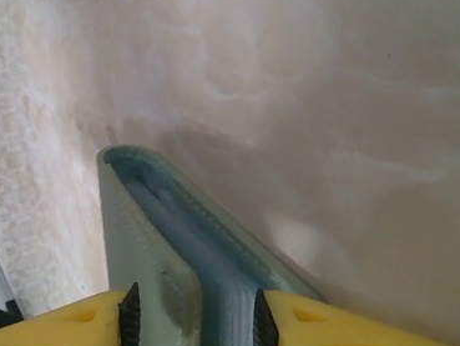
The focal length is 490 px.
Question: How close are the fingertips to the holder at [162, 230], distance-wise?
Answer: 0.027 m.

